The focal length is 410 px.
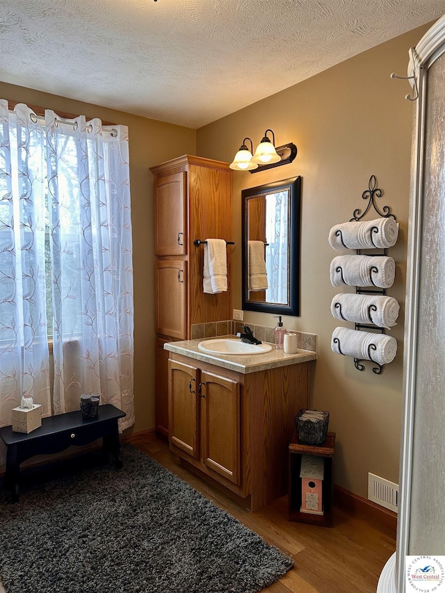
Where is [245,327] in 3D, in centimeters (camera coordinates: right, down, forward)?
(16, 22, 295)

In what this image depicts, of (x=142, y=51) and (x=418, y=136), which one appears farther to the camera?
(x=142, y=51)

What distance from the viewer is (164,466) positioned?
9.68 feet

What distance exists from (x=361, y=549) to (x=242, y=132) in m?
2.82

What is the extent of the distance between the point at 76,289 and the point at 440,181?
2539mm

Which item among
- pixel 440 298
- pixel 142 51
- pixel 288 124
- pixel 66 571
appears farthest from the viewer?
pixel 288 124

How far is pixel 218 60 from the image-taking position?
241 cm

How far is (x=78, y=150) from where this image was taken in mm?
2930

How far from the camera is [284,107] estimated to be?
111 inches

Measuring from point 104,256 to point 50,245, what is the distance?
15.1 inches

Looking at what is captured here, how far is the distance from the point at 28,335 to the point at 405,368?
7.92 feet

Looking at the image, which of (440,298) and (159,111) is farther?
(159,111)

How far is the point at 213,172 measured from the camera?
315 cm

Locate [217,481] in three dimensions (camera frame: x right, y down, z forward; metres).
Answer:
(-0.03, 1.18, 2.63)

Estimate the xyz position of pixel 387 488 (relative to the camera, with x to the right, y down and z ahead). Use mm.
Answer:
(910, 1057, 2268)

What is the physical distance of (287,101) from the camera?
2785 mm

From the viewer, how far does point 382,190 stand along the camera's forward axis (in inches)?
88.2

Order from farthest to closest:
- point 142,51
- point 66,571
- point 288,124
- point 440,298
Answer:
1. point 288,124
2. point 142,51
3. point 66,571
4. point 440,298

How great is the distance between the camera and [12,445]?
246 cm

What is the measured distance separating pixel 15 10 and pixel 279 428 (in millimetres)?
2584

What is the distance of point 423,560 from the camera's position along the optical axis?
3.49 feet

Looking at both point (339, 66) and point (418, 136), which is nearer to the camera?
point (418, 136)

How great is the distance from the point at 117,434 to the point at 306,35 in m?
2.71
